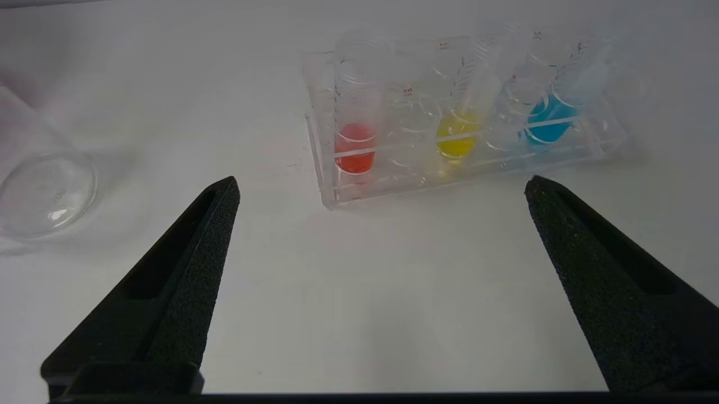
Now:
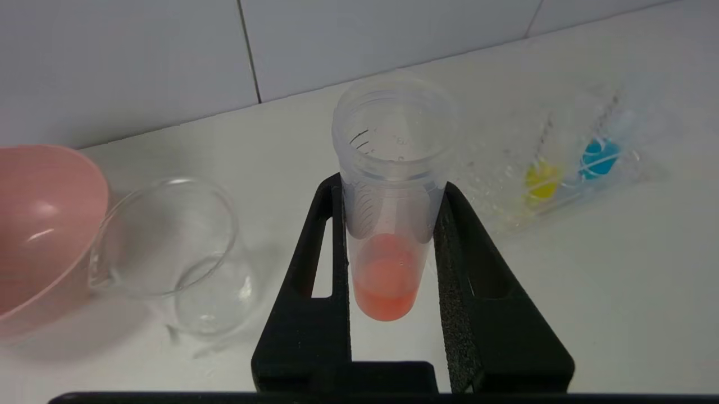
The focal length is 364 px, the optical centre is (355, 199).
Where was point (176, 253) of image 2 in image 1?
[17, 142]
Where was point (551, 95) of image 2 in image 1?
[534, 36]
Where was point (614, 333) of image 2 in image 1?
[485, 328]
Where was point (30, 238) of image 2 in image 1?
out of view
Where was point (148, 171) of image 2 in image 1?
[22, 47]
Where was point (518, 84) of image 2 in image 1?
[497, 16]
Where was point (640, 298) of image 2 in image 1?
[535, 296]
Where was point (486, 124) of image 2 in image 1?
[434, 57]
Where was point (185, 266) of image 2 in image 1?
[22, 157]
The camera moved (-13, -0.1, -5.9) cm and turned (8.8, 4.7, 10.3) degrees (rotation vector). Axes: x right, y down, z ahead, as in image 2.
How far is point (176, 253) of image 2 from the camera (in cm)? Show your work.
In image 1: (17, 142)
Lens distortion: small
Corrected for the turn = (17, 142) rotated by (-8.8, -4.7, -10.3) degrees = (-44, 265)
Shift in x = -44 − 176 = -220 px
Pixels from centre = -44 − 355 = -399 px
Depth = (focal length × move right − pixels from centre × move ahead) / shift = (364 × (-13) − (-399) × (-5.9)) / (-220) = (-4732 − 2354.1) / (-220) = -7086.1 / (-220) = 32.2 cm
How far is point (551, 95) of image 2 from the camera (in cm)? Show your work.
In image 1: (534, 36)
Lens distortion: small
Corrected for the turn = (534, 36) rotated by (-8.8, -4.7, -10.3) degrees = (465, 79)
Shift in x = 465 − 551 = -86 px
Pixels from centre = 465 − 355 = 110 px
Depth = (focal length × move right − pixels from centre × move ahead) / shift = (364 × (-13) − 110 × (-5.9)) / (-86) = (-4732 − (-649)) / (-86) = -4083 / (-86) = 47.5 cm
